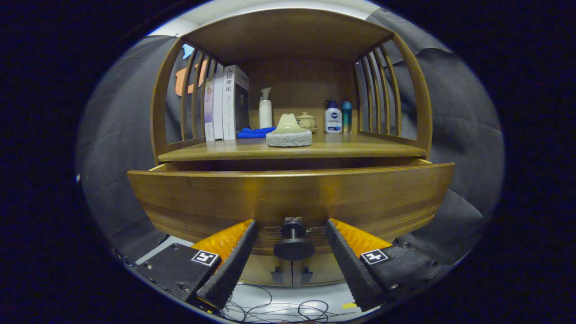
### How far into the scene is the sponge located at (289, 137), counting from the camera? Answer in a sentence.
Along the camera's viewing axis, the sponge located at (289, 137) is 204 mm out.

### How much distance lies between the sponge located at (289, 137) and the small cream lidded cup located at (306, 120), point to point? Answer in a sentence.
The small cream lidded cup located at (306, 120) lies at a distance from the sponge located at (289, 137) of about 264 mm.

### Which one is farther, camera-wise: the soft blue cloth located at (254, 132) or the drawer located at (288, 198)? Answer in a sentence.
Between the soft blue cloth located at (254, 132) and the drawer located at (288, 198), the one lying at greater depth is the soft blue cloth.

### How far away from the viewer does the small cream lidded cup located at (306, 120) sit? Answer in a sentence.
The estimated depth of the small cream lidded cup located at (306, 120) from the camera is 438 mm.

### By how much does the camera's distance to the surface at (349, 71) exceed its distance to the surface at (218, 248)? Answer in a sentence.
Behind the surface at (218, 248), at a greater camera distance, sits the surface at (349, 71), by 357 mm.

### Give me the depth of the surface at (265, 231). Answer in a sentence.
The surface at (265, 231) appears at a camera distance of 143 mm.

